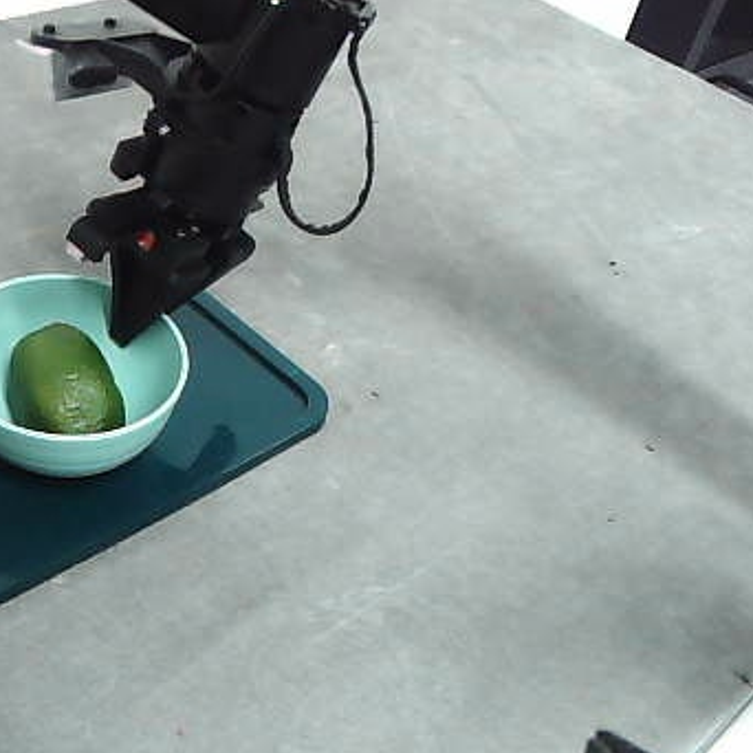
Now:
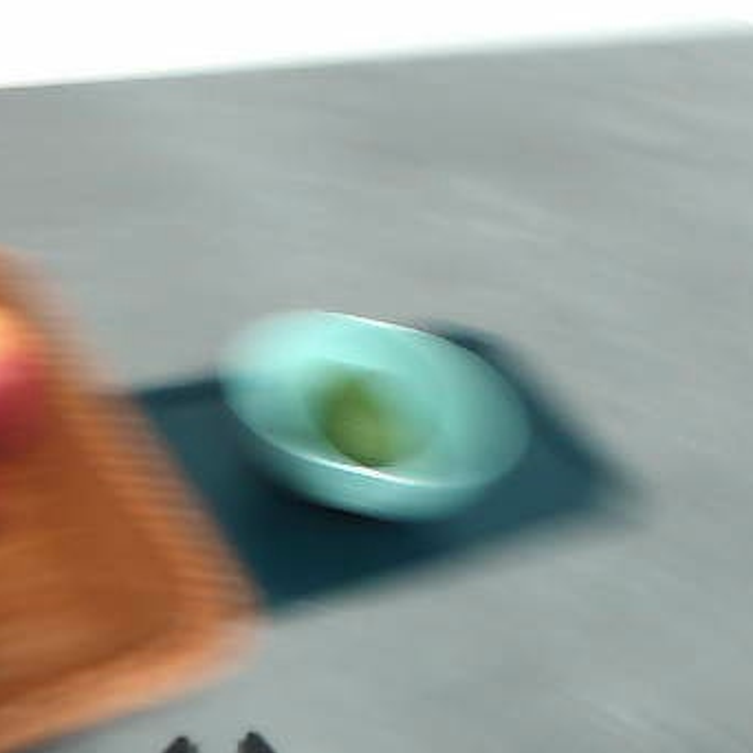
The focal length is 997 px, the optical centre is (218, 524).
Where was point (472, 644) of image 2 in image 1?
[202, 580]
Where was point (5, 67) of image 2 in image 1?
out of view
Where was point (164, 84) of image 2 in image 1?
out of view
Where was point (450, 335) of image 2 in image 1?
hidden
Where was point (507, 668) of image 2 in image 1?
[238, 595]
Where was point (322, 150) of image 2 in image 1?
out of view
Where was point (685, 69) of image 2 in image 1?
out of view
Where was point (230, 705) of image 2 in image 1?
out of view
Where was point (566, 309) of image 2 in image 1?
hidden
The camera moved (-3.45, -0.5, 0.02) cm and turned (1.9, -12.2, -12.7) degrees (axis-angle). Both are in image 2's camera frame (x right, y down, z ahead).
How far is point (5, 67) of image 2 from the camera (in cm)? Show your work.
Same point in image 1: out of view, so can't triangulate
Depth by eye ≈ 78.9 cm
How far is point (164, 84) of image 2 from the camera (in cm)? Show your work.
Same point in image 1: out of view, so can't triangulate
Depth by eye ≈ 82.7 cm
